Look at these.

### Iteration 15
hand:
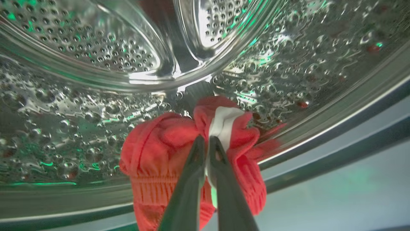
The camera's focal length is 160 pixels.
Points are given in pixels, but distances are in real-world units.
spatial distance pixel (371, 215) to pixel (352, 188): 7.2 centimetres.
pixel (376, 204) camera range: 37.2 centimetres.

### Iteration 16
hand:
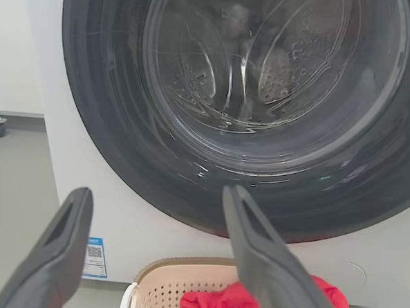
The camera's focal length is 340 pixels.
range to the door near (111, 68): 38.6 centimetres.
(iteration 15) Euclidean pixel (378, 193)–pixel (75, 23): 72.6 centimetres.
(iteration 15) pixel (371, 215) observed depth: 36.2 centimetres.
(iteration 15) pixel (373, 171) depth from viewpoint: 41.0 centimetres.
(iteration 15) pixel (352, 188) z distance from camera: 39.2 centimetres.
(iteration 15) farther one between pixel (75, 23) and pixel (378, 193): Pixel (378, 193).
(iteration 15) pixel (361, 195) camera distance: 38.3 centimetres.
